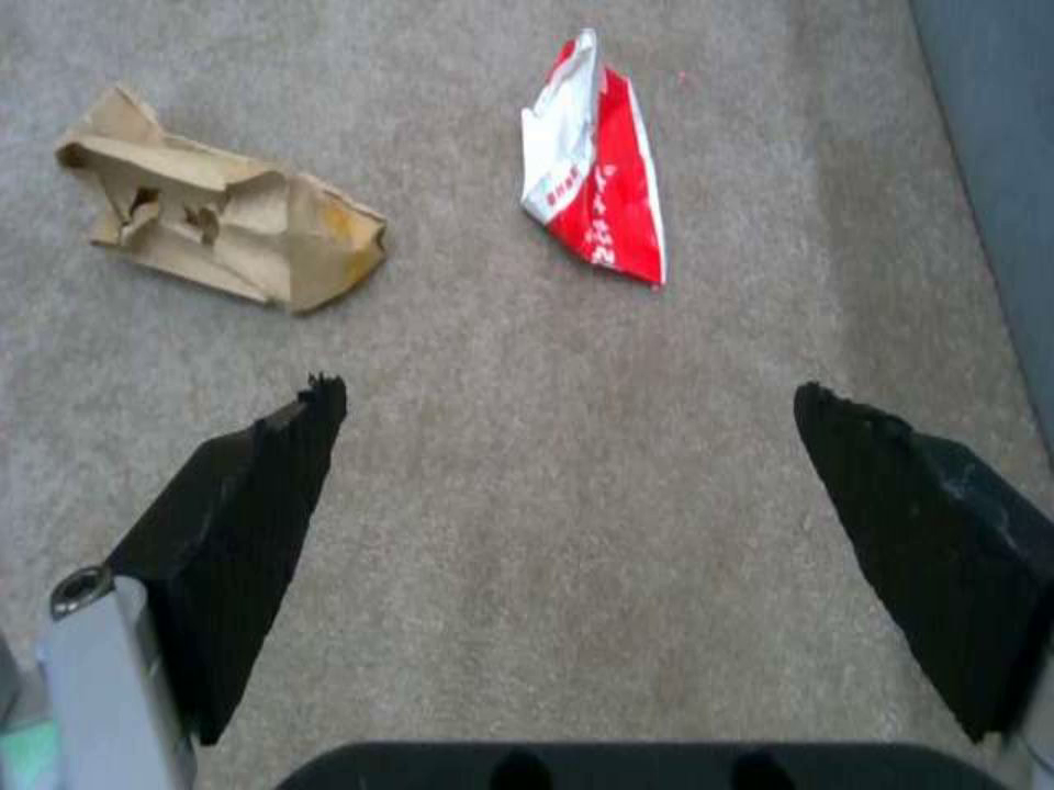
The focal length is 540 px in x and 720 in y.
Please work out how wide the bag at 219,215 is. Around 7.8 centimeters across.
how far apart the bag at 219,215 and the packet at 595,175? I get 23.5 centimeters.
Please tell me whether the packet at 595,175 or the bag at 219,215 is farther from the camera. The packet sits farther back.
